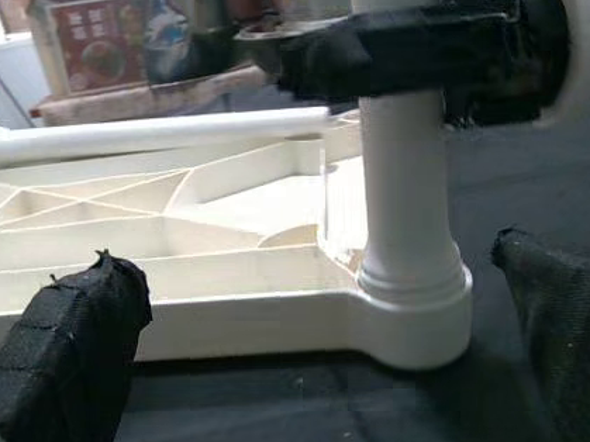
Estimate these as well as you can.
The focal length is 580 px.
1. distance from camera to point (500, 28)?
19.4 cm or so.
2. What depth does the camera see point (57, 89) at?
118.9 cm or so.
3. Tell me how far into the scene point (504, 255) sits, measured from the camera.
Somewhere near 10.8 cm.
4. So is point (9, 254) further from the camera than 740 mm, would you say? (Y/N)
N
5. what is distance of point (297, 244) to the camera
It's 31.0 cm away.
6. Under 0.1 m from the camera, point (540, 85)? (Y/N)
N
